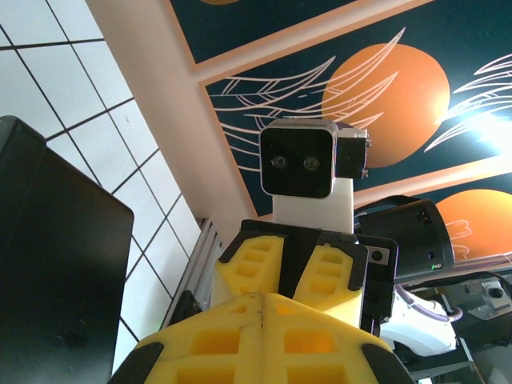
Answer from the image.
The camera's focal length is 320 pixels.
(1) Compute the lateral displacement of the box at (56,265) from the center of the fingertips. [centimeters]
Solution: Left: 8.8 cm.
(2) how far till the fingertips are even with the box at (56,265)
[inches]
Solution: ~1.5 in.
